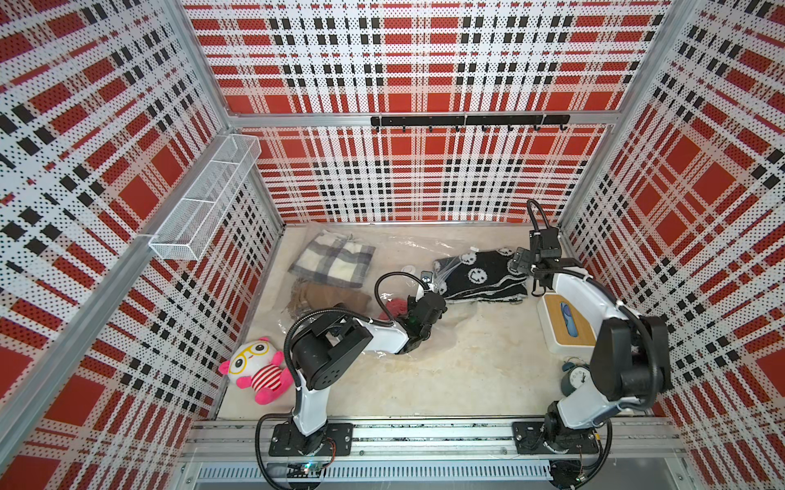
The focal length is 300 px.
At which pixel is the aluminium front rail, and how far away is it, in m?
(624, 439), 0.765 m
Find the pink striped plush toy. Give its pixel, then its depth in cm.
(255, 365), 79.0 cm
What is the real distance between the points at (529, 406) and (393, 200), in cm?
84.4
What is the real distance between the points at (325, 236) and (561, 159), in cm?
89.7
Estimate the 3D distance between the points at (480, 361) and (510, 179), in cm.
66.8
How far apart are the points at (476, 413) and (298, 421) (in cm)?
44.7
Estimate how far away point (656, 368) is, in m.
0.412
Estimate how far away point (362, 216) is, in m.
1.277
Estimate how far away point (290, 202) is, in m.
1.191
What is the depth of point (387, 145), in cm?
100.9
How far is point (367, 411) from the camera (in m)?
0.796
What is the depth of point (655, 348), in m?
0.463
